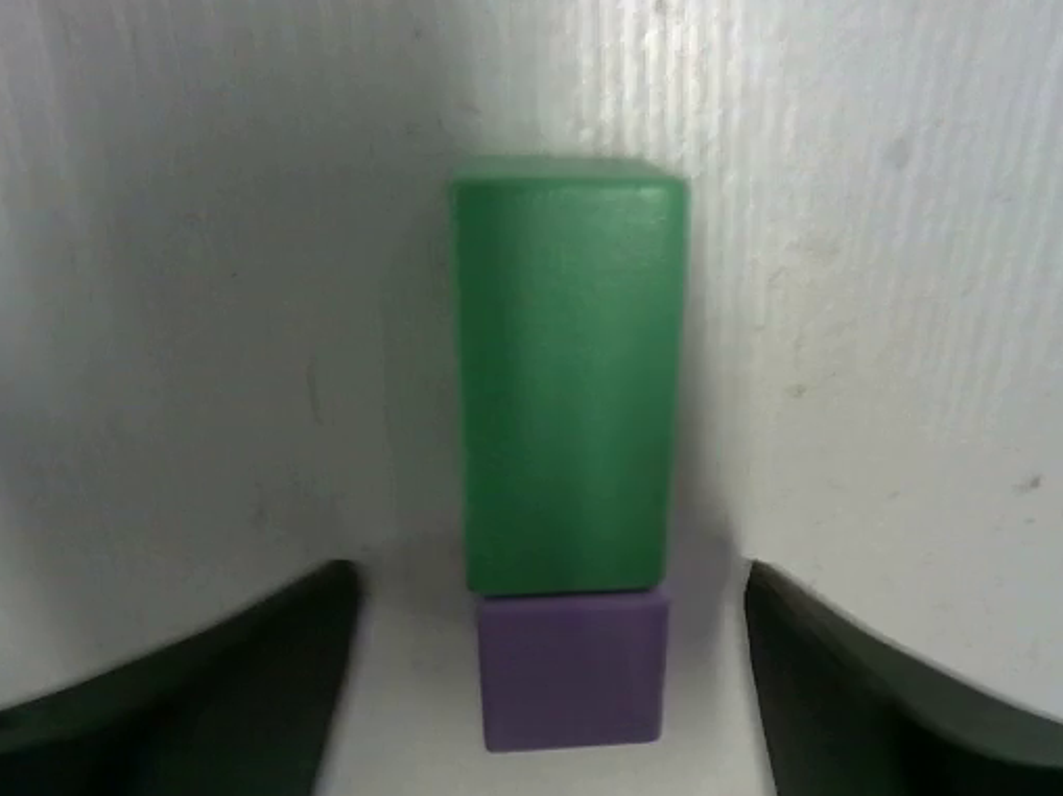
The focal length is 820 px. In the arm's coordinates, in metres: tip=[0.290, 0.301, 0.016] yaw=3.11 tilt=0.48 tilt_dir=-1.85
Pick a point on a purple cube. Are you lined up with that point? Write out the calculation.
Purple cube: pixel (571, 663)
Going straight down, the gripper lands at: (548, 579)
Error right in the picture ≈ 0.001 m
Error up in the picture ≈ 0.000 m
Picture right, in the arm's axes = (cos(yaw), sin(yaw)) = (cos(3.11), sin(3.11)) = (-1.000, 0.032)
Picture up, in the arm's axes = (-sin(yaw), cos(yaw)) = (-0.032, -1.000)
Move = error right × picture right + error up × picture up = 0.001 × (-1.000, 0.032) + 0.000 × (-0.032, -1.000) = (-0.001, 0.000) m
Target = tip + move = (0.290, 0.301) + (-0.001, 0.000) = (0.289, 0.301) m
Length of the move = √((-0.001)² + 0.000²) = 0.001 m
Lined up (within 0.02 m)? 0.001 < 0.02, so yes
